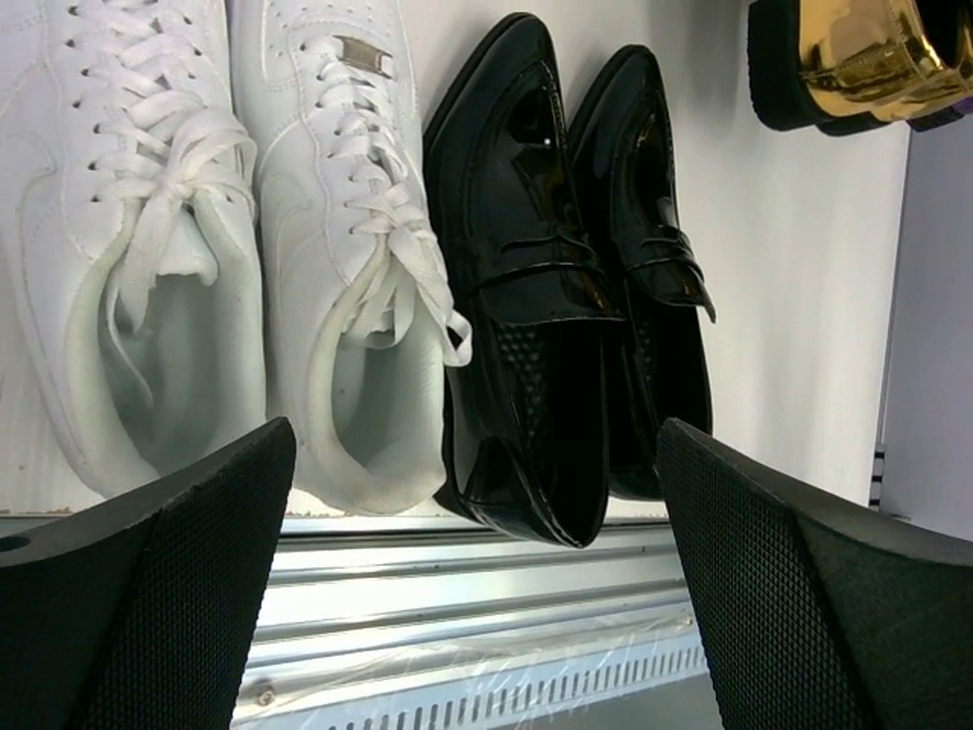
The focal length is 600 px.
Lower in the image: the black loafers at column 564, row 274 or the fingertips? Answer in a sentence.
In the image, the fingertips appear lower than the black loafers at column 564, row 274.
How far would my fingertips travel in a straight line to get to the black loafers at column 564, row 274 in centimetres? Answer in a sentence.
The black loafers at column 564, row 274 lies roughly 17.7 centimetres from the fingertips.
